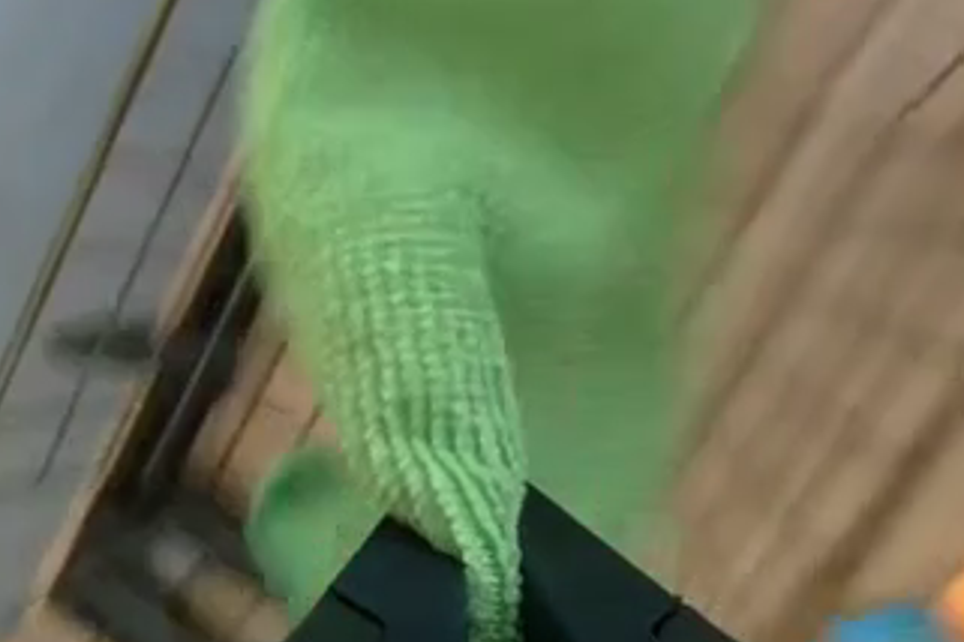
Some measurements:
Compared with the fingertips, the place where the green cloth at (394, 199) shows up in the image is higher.
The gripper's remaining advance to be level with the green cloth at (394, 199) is 17 mm.
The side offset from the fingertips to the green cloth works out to 10 mm to the left.
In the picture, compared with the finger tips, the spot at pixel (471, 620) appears lower.
